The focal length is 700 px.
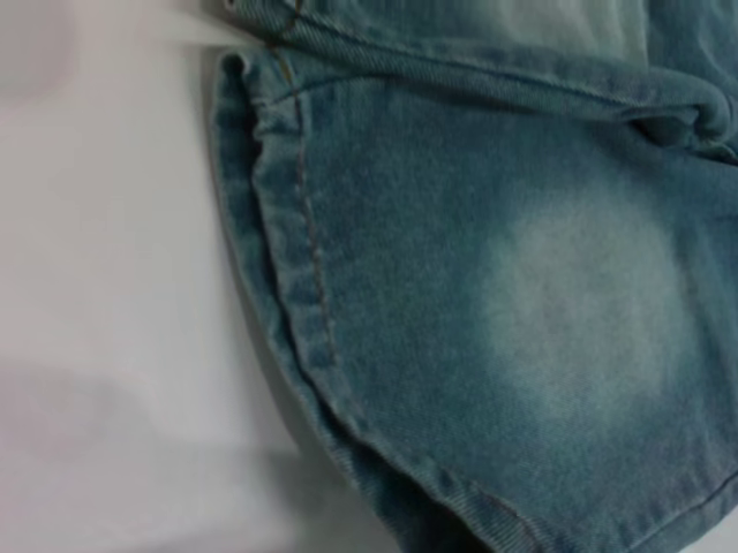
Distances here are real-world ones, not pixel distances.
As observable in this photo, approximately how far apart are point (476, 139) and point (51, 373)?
0.157 m

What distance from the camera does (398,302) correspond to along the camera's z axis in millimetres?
204

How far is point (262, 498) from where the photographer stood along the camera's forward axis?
0.553 ft

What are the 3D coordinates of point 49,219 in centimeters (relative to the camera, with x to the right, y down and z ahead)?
(-6.3, -1.2, 14.3)

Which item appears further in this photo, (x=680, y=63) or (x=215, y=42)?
(x=680, y=63)

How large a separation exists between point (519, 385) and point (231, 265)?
11.5 cm

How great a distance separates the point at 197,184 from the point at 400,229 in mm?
65

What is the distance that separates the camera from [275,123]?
17.6 cm

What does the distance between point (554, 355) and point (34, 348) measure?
17.8cm

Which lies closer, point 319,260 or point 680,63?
point 319,260

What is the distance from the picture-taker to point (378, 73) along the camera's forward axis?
0.679 feet

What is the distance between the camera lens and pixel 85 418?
14.3 centimetres

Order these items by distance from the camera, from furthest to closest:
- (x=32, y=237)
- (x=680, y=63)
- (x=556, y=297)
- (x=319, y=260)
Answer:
1. (x=680, y=63)
2. (x=556, y=297)
3. (x=319, y=260)
4. (x=32, y=237)

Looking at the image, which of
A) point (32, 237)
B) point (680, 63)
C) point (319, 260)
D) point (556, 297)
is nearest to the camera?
point (32, 237)

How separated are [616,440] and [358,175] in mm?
156

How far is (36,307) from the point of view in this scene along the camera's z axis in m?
0.140

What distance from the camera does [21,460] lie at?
134mm

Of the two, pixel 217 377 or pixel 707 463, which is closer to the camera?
pixel 217 377

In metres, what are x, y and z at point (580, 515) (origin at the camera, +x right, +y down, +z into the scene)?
(0.077, 0.083, 0.250)

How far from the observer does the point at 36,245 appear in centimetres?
14.1

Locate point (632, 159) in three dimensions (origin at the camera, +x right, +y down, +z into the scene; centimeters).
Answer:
(11.9, -5.3, 31.0)

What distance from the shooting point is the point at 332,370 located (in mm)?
184

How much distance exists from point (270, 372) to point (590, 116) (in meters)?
0.150
